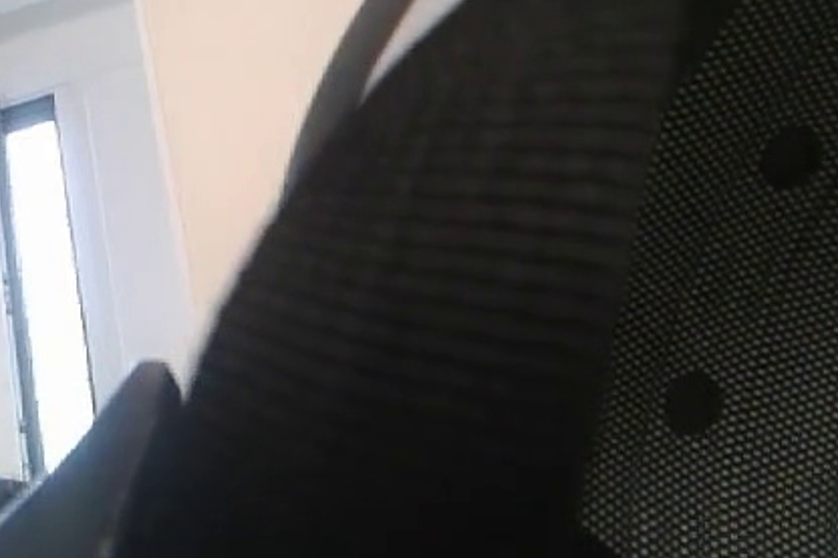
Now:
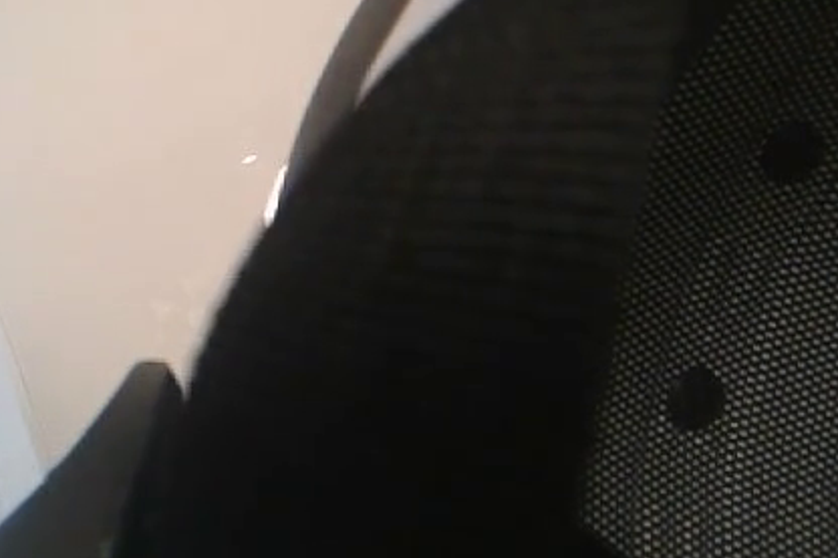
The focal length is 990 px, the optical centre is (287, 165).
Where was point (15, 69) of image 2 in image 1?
[259, 131]
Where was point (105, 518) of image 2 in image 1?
on the gripper
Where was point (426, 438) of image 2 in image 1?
on the gripper
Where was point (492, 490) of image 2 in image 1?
on the gripper
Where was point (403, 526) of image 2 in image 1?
on the gripper
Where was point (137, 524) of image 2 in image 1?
on the gripper
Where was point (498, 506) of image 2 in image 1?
on the gripper
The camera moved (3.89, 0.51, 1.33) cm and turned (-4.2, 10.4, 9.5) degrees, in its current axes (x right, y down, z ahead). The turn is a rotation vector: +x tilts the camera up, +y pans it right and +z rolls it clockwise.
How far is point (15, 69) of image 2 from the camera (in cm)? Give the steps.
Same point in image 1: (259, 131)
Lens distortion: small
With the camera's turn undone = (259, 131) rotated by (4.2, -10.4, -9.5) degrees = (65, 77)
Parallax in x = 65 - 15 = 50 px
Pixels from centre = 65 - 287 = -222 px
Depth = (focal length * move right - pixels from centre * move ahead) / parallax = (990 * 3.89 - (-222) * 1.33) / 50 = (3851.1 - (-295.26)) / 50 = 4146.36 / 50 = 82.9 cm
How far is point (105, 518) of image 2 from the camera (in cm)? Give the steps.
Same point in image 1: it moves with the camera, so can't triangulate
Depth ≈ 8.1 cm
